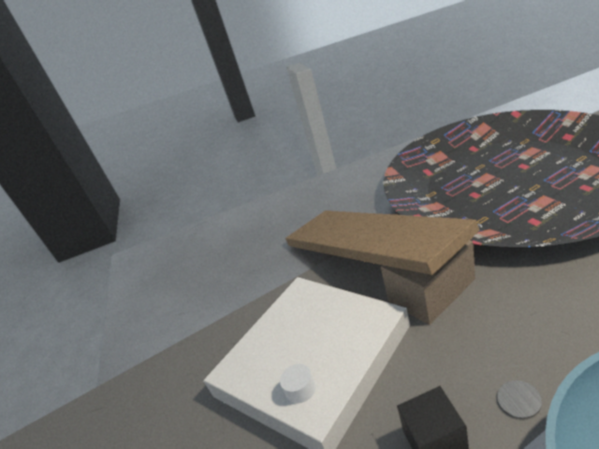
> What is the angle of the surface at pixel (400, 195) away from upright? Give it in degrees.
Roughly 66°.
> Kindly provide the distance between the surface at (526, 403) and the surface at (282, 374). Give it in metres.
Roughly 0.14 m.
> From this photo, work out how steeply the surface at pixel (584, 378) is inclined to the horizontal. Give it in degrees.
Roughly 72°.
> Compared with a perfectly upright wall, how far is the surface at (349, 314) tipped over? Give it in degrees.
Roughly 90°.
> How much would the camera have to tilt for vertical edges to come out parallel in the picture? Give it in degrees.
Roughly 32°.
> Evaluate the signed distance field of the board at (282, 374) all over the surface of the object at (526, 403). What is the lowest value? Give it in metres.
Roughly 0.07 m.
